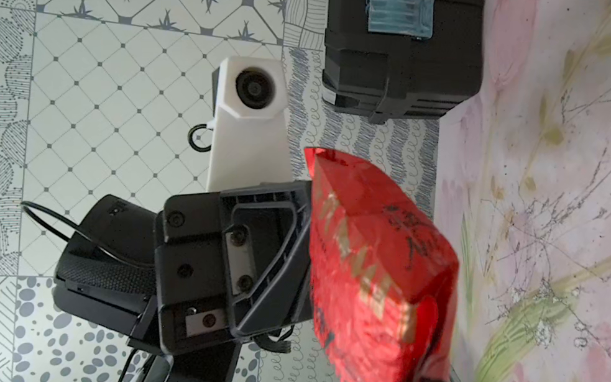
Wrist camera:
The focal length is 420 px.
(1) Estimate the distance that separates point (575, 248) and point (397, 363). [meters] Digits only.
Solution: 0.234
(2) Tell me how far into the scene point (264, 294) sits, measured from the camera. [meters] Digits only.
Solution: 0.193
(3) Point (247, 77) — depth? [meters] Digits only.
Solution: 0.246
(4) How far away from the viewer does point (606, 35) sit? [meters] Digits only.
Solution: 0.224
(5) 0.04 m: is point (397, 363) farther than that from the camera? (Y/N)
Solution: Y.
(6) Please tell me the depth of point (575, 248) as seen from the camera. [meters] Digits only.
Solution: 0.254
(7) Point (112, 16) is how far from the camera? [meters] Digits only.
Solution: 0.691
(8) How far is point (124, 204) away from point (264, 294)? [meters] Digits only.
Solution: 0.145
